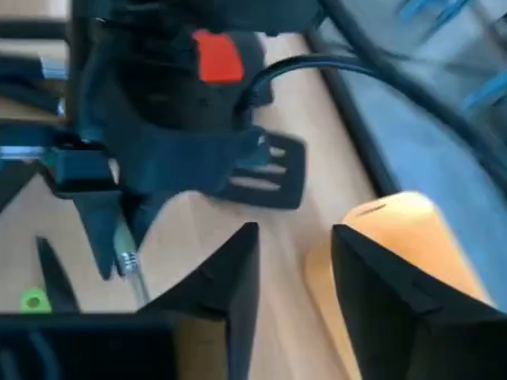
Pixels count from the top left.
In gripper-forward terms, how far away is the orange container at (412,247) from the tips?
~10.2 inches
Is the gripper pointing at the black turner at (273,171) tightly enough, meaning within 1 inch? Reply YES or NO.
NO
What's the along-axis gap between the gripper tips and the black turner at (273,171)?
~9.1 inches
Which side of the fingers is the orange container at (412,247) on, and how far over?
right by 6.1 inches
